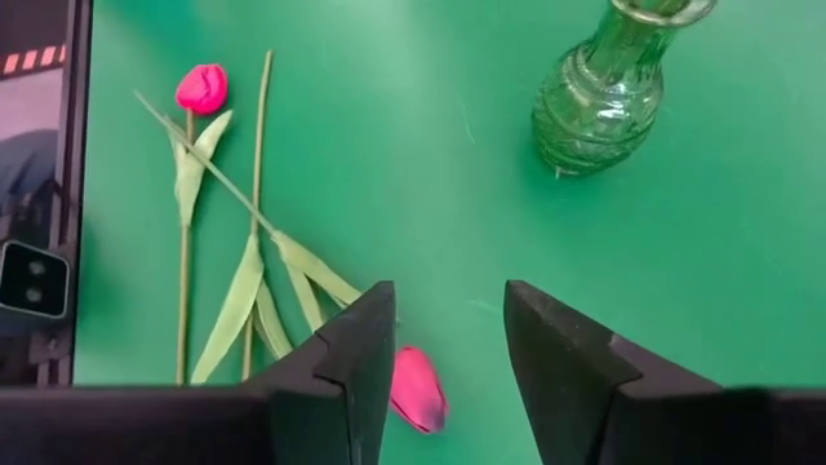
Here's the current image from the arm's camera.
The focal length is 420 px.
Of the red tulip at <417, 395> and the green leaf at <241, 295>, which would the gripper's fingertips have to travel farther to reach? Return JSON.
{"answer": "green leaf"}

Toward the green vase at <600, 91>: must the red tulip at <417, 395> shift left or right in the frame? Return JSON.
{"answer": "right"}

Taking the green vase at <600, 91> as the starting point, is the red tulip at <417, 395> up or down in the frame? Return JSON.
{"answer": "down"}

